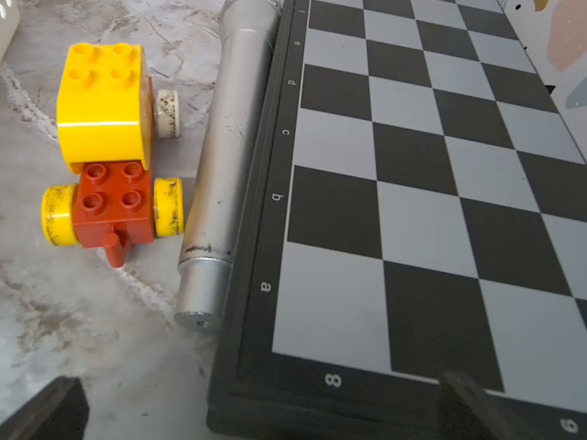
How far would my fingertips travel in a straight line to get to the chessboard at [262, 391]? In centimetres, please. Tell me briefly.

Straight-line range from the fingertips to the chessboard at [262, 391]: 2.4cm.

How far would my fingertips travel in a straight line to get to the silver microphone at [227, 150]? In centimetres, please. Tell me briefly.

Straight-line range from the fingertips to the silver microphone at [227, 150]: 11.4cm.

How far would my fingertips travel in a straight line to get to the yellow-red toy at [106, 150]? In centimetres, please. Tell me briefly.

Straight-line range from the fingertips to the yellow-red toy at [106, 150]: 10.8cm.

